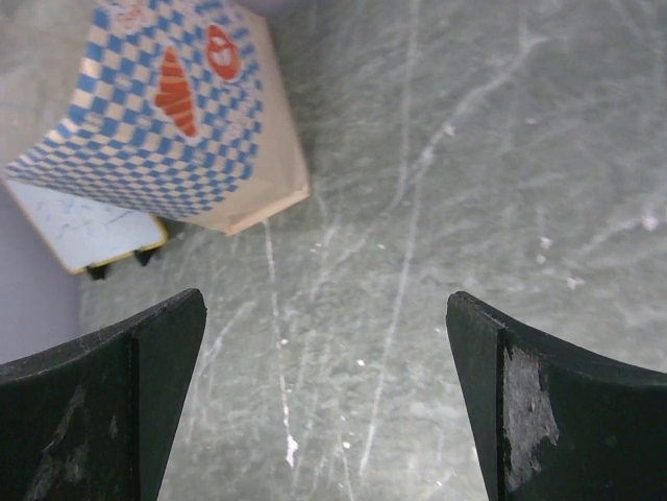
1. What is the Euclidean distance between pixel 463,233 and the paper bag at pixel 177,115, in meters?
about 0.288 meters
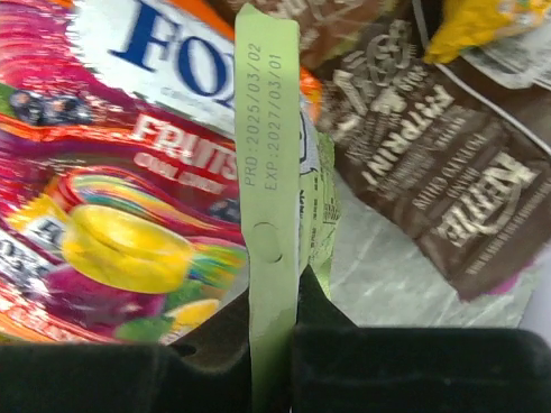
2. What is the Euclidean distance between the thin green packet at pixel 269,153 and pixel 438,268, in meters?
about 0.153 meters
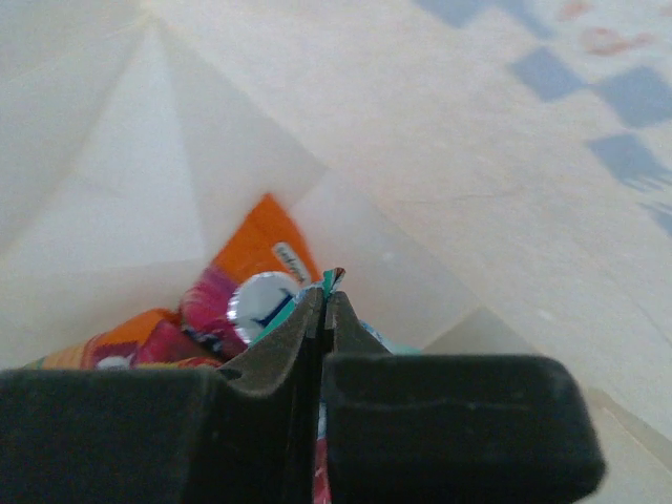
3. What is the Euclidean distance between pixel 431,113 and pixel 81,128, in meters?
about 0.189 meters
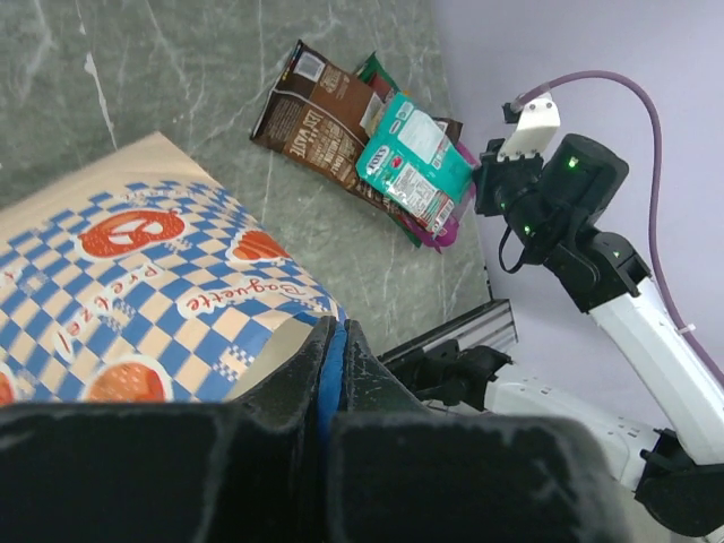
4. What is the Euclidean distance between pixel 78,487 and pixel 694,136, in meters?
about 0.799 meters
